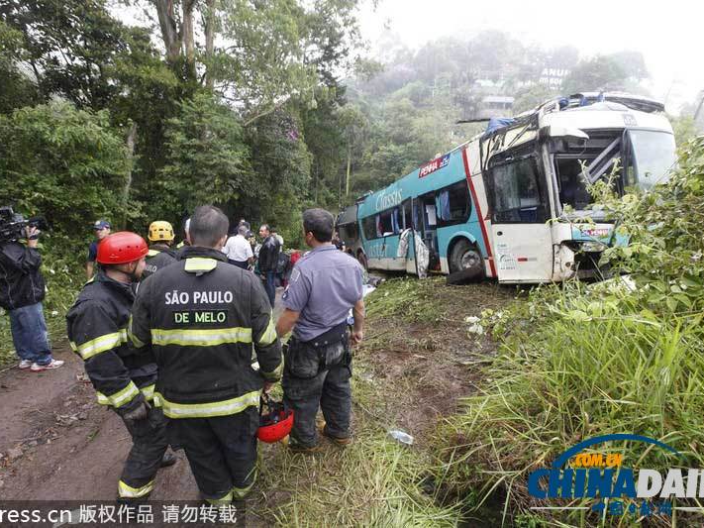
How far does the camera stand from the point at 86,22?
9595 mm

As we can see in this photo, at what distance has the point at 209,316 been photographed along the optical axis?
1524 millimetres

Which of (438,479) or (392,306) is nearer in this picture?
(438,479)

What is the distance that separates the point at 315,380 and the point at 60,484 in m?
1.80

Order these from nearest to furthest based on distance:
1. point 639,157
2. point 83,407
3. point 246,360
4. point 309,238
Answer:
1. point 246,360
2. point 309,238
3. point 83,407
4. point 639,157

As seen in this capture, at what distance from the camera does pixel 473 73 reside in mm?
61694

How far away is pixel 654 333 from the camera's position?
1.74 metres

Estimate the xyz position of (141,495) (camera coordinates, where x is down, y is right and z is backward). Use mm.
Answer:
(1316, -1196, -1913)

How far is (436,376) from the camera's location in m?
3.04

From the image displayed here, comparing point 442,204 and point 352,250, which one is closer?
point 442,204

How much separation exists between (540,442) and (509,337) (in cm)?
138

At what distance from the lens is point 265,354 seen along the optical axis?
67.7 inches

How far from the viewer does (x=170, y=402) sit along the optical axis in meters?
1.60

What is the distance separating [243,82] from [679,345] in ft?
39.0

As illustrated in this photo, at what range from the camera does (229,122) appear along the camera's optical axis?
10533 millimetres

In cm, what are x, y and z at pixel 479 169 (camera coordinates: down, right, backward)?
(-158, 215, -561)

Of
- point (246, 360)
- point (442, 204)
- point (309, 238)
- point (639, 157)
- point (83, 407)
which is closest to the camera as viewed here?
point (246, 360)

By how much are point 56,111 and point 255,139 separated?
641 cm

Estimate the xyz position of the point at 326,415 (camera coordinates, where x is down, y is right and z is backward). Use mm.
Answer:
(1033, -173, -2285)

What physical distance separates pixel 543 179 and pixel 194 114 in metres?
9.81

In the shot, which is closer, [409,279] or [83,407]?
[83,407]

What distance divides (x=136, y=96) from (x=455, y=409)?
481 inches

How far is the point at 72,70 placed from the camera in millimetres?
9913
